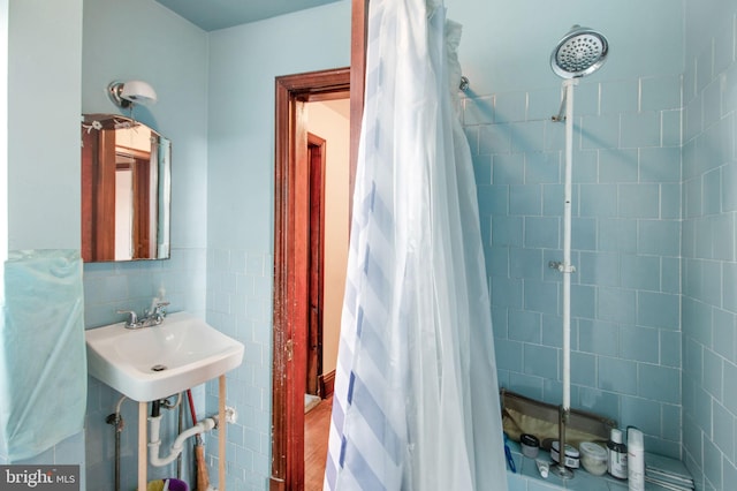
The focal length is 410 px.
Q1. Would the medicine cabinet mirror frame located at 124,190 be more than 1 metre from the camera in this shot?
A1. yes

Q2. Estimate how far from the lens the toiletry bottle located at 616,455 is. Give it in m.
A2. roughly 1.27 metres

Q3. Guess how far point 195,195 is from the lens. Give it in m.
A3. roughly 1.99 metres

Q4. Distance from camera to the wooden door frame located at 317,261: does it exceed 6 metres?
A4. no

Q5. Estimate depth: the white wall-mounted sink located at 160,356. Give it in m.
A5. roughly 1.67 metres

